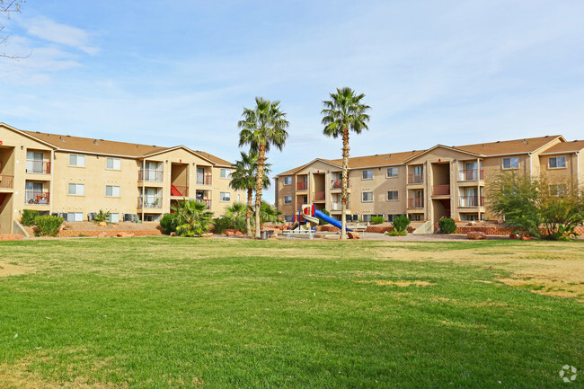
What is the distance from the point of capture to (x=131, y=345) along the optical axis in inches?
244

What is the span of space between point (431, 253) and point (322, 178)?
45.2 meters

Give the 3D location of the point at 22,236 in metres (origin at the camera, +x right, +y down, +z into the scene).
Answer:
(-20.69, 3.25, 34.28)

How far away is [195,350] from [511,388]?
3.81m

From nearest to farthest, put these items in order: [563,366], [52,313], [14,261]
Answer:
[563,366], [52,313], [14,261]

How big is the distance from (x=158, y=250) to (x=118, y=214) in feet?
91.4

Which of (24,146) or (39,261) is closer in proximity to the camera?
(39,261)

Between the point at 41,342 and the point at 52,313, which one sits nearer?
the point at 41,342

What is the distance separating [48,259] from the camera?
17703 mm

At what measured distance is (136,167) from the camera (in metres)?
49.5

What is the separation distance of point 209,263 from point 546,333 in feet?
39.5

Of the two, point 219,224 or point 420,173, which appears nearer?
point 219,224

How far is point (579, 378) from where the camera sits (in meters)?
4.92

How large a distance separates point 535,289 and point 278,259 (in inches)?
393

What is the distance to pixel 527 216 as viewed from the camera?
114ft

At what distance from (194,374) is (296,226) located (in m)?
45.0

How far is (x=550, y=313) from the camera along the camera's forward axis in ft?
26.5

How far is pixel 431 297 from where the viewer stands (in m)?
9.72

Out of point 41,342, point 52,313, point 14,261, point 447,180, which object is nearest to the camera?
point 41,342

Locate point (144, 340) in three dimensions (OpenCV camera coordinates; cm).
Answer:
(-212, 210, 638)

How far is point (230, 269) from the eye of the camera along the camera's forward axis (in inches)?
577

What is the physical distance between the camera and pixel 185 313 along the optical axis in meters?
8.10

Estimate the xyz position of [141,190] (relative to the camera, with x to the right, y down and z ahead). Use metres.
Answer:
(-16.84, -0.50, 49.88)
